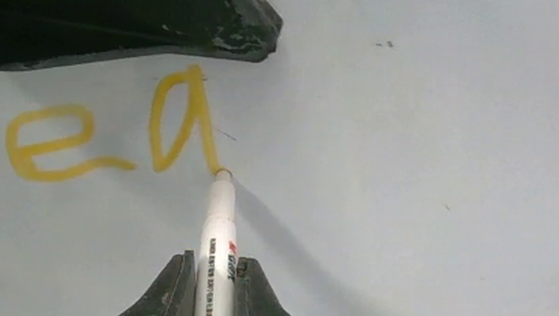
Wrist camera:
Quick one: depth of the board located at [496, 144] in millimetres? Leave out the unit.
191

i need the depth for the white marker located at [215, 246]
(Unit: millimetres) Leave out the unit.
142

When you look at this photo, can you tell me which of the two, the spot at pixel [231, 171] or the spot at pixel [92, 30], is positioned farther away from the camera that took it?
spot at pixel [231, 171]

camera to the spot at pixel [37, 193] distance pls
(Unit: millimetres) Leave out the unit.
180

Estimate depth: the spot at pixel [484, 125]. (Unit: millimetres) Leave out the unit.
188

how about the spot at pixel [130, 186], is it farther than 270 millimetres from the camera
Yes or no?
no

